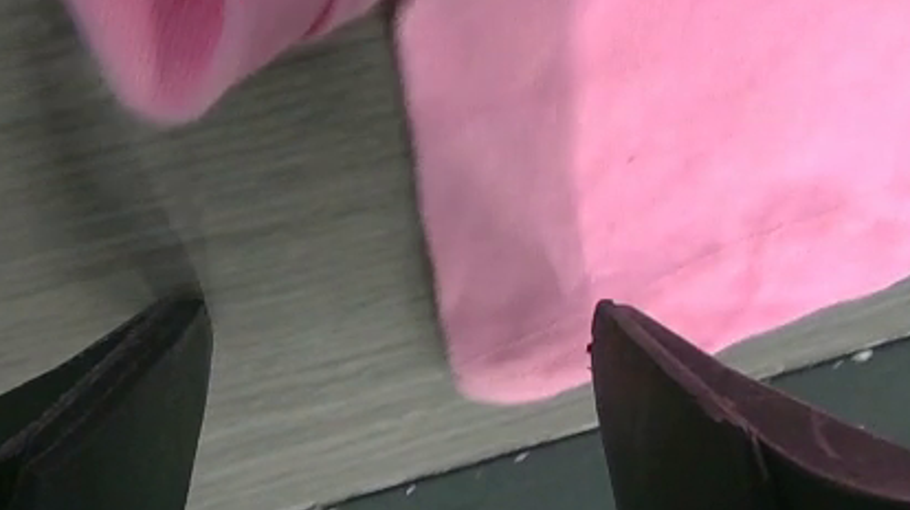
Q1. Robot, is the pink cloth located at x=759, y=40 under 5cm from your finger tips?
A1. No

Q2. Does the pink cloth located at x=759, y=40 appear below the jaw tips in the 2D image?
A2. No

